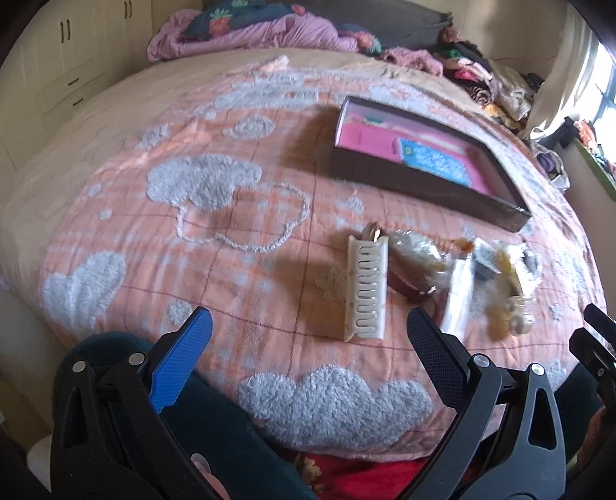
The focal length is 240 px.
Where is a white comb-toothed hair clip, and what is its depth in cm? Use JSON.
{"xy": [366, 289], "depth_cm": 15.5}
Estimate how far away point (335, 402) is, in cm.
14.5
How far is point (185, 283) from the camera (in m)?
0.176
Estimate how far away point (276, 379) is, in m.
0.148
